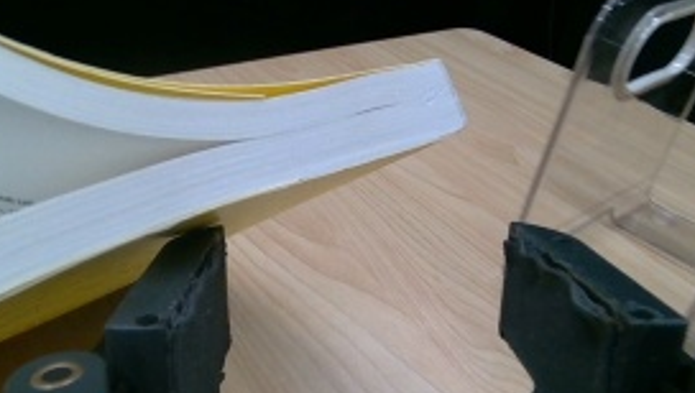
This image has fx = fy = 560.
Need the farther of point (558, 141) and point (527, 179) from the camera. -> point (527, 179)
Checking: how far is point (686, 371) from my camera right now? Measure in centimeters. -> 7.1
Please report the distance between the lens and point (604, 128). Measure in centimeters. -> 26.1
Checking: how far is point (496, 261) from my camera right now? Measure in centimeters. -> 30.4
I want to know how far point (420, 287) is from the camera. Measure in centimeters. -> 28.3
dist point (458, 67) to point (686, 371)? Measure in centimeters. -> 49.4
